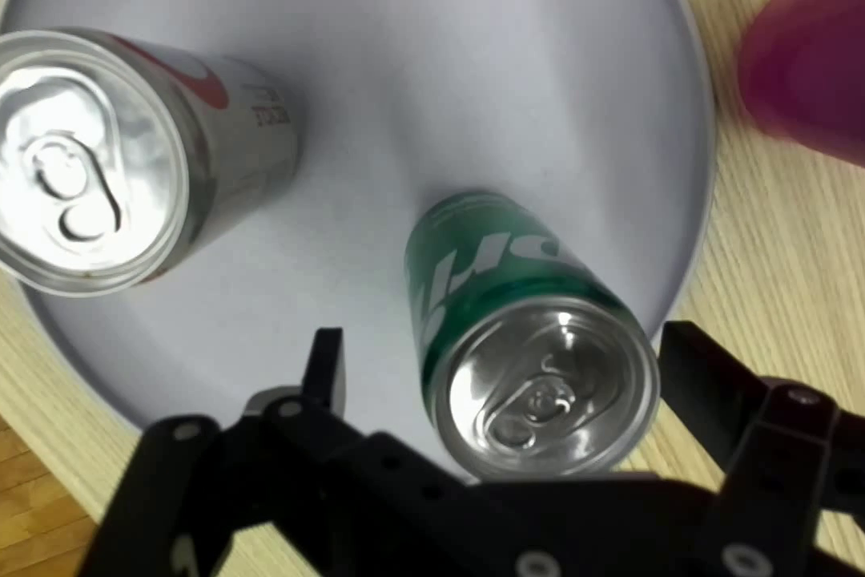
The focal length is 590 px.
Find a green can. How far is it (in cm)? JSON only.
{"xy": [537, 361], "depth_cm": 13.1}
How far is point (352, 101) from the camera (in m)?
0.216
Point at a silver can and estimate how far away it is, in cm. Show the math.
Position in the image: (114, 141)
Edge pixels: (79, 296), (135, 40)
Apparent span = √((135 - 79)² + (296 - 40)²) = 262 px
Physical span ≈ 5.7 cm
Depth = focal length × physical span / apparent span = 590 × 5.7 / 262 = 12.8 cm
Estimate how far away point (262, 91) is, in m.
0.190
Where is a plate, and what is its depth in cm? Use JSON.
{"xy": [531, 98], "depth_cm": 21.4}
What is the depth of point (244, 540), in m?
0.281
